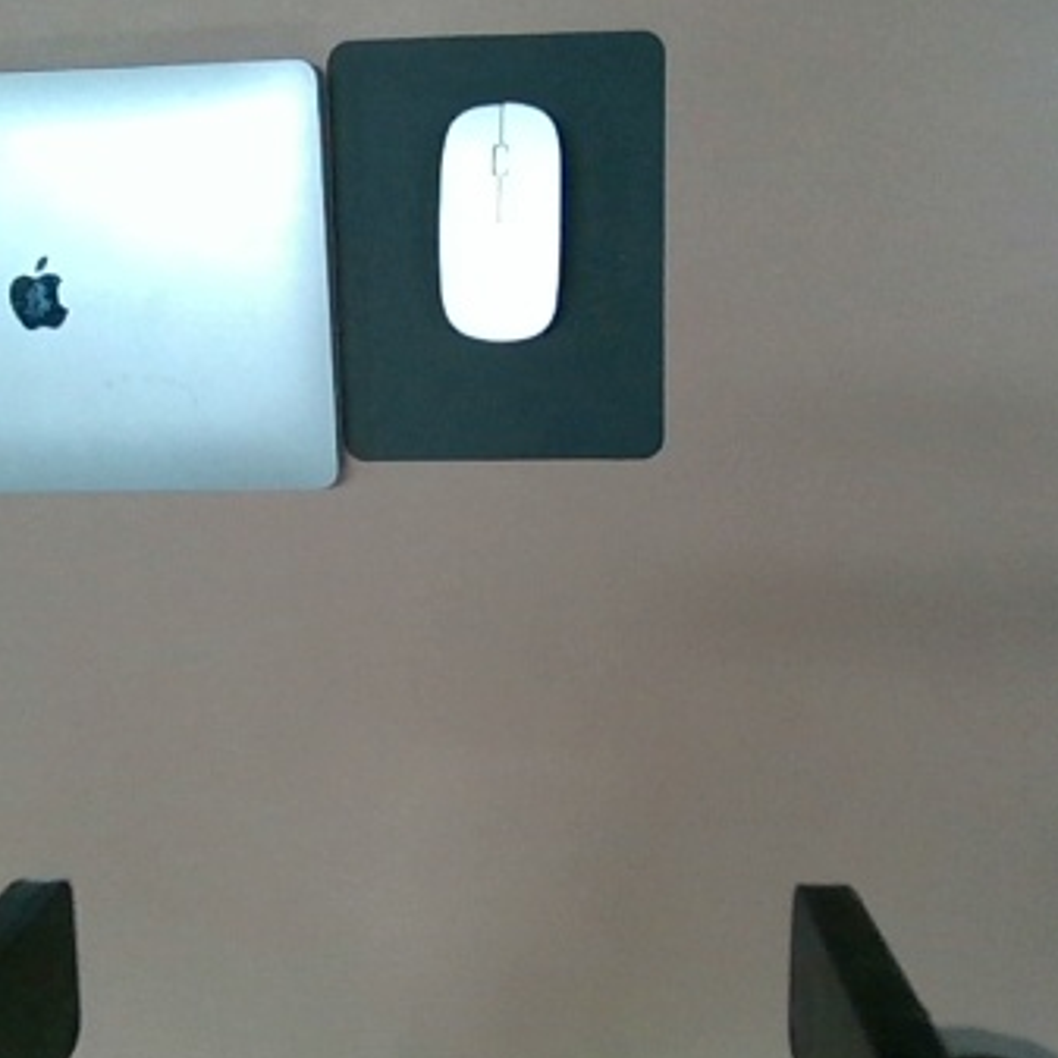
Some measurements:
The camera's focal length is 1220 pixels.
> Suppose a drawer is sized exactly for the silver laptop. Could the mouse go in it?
Yes
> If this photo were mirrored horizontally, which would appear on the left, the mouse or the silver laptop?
The mouse
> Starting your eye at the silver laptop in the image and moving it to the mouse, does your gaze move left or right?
Right
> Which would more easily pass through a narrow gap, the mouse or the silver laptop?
The mouse
